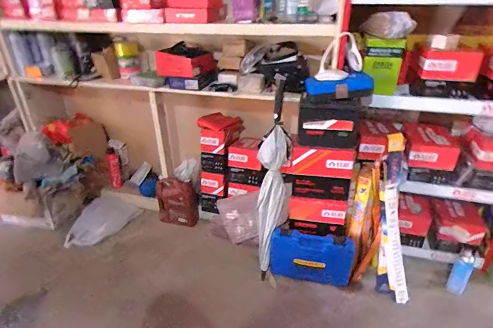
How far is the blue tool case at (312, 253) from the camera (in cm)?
148.7
